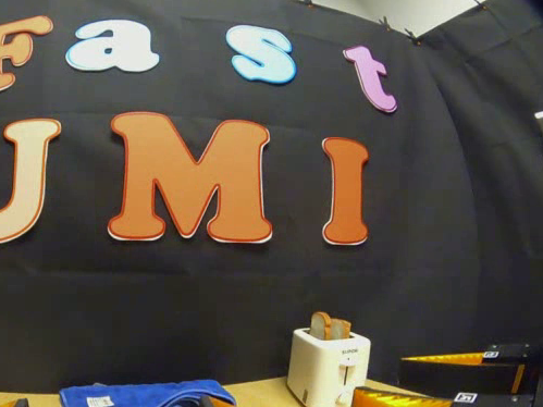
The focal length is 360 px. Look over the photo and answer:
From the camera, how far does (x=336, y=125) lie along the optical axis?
3.147 ft

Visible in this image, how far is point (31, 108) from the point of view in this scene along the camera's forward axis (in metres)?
0.595

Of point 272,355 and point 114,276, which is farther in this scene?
point 272,355

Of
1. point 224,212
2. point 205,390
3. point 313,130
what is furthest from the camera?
point 313,130

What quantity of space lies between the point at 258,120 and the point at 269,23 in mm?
427

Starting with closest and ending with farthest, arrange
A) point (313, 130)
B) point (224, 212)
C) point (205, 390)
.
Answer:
point (205, 390) → point (224, 212) → point (313, 130)

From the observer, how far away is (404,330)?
803 millimetres

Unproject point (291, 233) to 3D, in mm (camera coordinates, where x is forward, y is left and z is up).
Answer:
(819, -47, -76)

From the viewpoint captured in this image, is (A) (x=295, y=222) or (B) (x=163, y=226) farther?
(A) (x=295, y=222)

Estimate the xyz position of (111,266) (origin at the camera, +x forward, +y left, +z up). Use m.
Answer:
(0.610, 0.307, -0.137)

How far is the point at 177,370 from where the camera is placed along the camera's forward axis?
0.660 m

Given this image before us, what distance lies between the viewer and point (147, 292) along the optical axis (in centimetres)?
64.1

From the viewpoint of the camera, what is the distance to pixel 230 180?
75.8 cm

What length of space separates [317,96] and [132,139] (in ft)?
1.794

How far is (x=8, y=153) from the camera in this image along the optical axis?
1.797 feet

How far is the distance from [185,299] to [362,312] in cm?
46.1

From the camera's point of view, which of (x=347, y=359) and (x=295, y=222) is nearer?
(x=347, y=359)

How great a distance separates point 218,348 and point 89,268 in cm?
35.3

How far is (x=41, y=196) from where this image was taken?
56.0 cm

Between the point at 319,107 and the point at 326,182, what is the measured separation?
0.240m

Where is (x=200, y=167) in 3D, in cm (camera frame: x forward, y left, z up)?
(72.9, 14.6, 8.8)

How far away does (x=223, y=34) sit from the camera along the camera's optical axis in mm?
867

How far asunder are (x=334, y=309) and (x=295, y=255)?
0.203m
